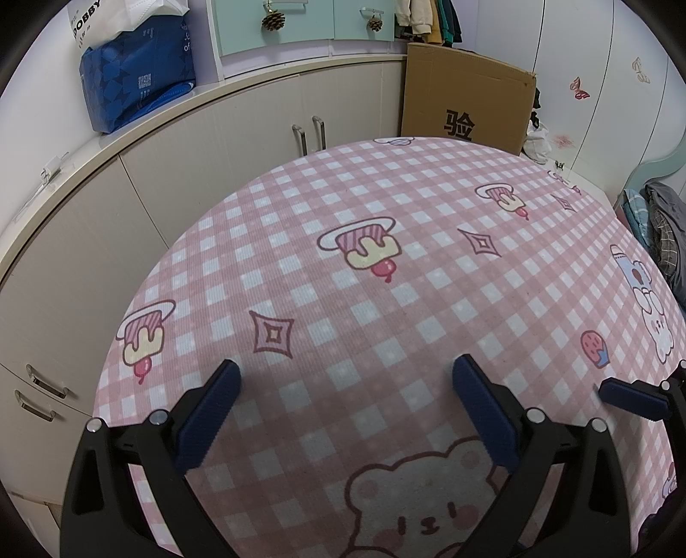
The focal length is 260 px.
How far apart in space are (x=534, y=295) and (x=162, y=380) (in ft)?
0.730

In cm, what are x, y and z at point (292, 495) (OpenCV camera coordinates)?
(-2.1, 8.4, 8.2)

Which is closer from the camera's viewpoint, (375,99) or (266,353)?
(266,353)

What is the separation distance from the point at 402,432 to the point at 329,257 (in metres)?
0.104

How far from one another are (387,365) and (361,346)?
0.015 meters

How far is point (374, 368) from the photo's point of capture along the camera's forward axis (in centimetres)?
11.6

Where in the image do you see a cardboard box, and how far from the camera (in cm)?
(467, 102), 62.8 cm

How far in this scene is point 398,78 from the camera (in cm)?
67.7

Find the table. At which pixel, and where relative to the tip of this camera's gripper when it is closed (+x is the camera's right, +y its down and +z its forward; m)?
(428, 206), offset (0.063, -0.097, 0.055)

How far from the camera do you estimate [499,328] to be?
125mm

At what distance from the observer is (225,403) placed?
92mm

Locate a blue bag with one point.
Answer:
(137,81)

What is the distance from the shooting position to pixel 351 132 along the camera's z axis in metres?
0.654

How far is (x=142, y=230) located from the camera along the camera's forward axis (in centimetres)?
30.4

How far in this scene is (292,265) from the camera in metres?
0.153

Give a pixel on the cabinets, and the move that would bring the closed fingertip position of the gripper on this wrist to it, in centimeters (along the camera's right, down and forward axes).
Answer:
[240,171], offset (-19.1, -25.0, 29.6)

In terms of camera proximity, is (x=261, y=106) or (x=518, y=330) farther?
(x=261, y=106)

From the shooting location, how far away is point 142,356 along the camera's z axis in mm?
117

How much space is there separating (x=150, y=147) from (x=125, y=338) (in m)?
0.294

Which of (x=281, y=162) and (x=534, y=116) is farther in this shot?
(x=534, y=116)

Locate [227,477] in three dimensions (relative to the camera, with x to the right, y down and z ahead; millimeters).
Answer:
(-51, 81, 85)
